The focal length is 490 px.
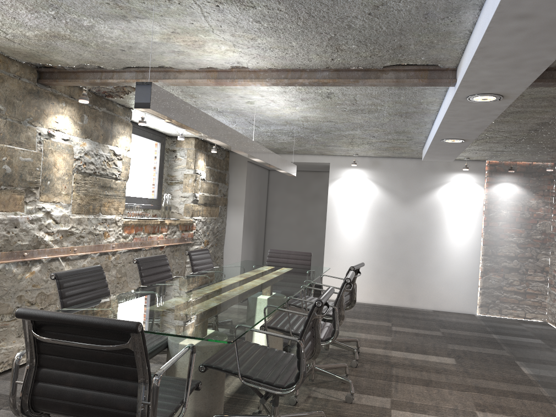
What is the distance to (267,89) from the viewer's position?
3.67 meters

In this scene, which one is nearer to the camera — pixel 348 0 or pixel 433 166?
pixel 348 0

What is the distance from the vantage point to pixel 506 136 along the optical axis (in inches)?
194

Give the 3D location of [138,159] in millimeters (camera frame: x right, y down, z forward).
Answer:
(-1631, -576, 5700)

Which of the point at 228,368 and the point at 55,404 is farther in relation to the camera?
the point at 228,368

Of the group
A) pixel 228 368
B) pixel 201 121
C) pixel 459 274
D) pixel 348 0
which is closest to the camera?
pixel 348 0

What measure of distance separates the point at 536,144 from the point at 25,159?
422 cm

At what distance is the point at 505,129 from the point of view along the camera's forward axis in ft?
15.0

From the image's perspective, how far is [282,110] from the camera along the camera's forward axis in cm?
439

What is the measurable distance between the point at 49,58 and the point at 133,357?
2.37 meters

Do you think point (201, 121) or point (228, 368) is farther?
point (201, 121)

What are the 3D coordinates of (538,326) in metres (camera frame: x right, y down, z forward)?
(2.13, 0.97, 4.01)

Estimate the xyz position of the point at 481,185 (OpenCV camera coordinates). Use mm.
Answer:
(2837, -319, 6818)

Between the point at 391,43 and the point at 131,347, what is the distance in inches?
76.3

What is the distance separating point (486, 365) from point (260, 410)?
8.05 ft

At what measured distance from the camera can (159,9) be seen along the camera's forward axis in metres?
2.30

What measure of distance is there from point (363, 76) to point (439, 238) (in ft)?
14.6

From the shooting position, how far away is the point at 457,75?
283cm

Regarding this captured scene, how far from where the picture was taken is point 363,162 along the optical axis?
7200 mm

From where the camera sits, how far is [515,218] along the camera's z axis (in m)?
4.98

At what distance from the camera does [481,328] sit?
5.89 m

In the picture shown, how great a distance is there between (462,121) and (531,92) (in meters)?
0.53

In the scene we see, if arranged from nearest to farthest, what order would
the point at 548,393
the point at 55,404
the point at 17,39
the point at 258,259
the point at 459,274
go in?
the point at 55,404 → the point at 17,39 → the point at 548,393 → the point at 459,274 → the point at 258,259
